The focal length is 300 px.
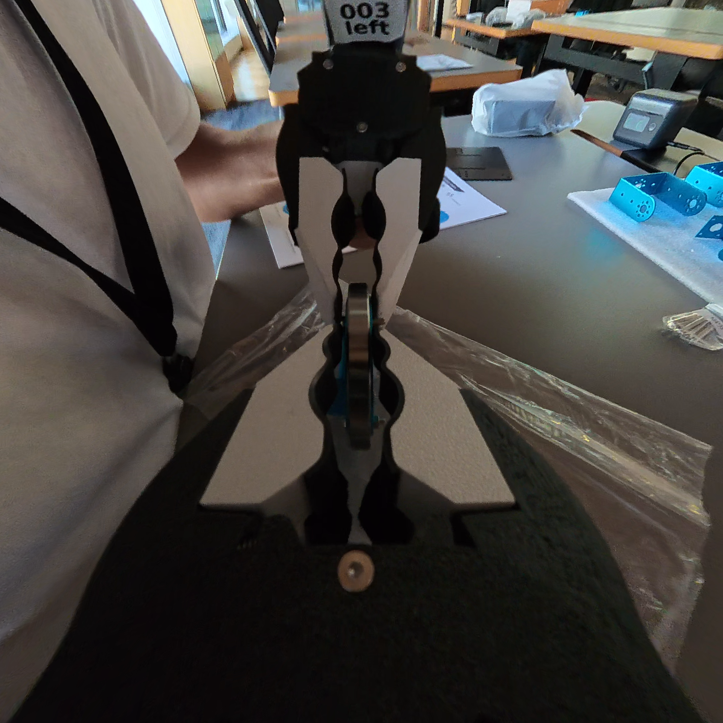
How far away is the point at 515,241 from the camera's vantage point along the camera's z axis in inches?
13.26

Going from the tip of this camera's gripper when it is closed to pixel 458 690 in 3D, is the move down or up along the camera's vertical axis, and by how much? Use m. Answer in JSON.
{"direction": "down", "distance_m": 0.057}

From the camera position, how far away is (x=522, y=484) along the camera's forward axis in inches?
2.63

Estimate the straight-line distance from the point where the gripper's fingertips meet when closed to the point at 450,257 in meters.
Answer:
0.218

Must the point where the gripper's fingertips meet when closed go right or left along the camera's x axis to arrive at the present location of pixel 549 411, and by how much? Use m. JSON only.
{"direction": "right", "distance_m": 0.128}

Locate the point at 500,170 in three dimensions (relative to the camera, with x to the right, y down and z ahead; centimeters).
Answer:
(20.8, -28.7, 45.5)

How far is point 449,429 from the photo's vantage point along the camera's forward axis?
0.265 ft

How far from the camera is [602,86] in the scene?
273.6 centimetres

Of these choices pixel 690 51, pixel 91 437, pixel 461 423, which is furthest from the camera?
pixel 690 51

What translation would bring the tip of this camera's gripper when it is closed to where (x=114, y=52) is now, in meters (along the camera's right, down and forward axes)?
(-0.136, -0.156, 0.015)

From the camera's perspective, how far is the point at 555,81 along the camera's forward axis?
1.648 ft

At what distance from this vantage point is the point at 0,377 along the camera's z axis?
10.9 cm

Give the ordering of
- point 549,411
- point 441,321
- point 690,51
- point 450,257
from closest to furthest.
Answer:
point 549,411 → point 441,321 → point 450,257 → point 690,51

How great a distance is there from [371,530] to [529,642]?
136 millimetres

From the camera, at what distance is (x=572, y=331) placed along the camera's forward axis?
0.249 m

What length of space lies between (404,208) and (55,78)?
16.6 cm

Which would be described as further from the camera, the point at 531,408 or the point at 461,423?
the point at 531,408

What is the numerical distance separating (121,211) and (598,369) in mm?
323

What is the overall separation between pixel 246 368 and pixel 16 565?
0.152 meters

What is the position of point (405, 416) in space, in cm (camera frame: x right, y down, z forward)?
(1.2, 1.5, 8.5)

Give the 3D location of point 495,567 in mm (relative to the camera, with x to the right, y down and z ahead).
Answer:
(22, 34, 50)

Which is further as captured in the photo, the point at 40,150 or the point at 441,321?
the point at 441,321

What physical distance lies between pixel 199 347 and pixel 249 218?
226mm

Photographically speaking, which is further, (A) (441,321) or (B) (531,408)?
(A) (441,321)

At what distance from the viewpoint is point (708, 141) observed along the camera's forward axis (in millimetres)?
483

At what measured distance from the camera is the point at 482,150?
20.00 inches

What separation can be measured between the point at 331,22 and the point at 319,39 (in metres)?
2.117
